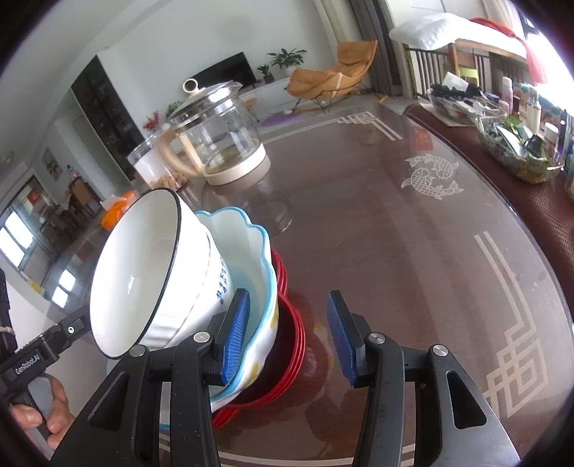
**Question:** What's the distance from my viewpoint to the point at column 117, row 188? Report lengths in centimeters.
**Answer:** Somewhere near 354 centimeters.

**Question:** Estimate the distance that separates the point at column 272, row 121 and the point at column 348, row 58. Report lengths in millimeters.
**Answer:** Roughly 1084 millimeters in a straight line.

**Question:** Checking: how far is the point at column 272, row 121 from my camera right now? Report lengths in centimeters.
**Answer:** Its depth is about 220 centimeters.

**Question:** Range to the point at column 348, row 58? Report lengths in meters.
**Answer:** Looks like 1.50 meters.

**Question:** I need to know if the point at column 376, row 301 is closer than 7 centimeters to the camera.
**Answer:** No.

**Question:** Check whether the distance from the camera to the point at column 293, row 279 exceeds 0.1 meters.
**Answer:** Yes.

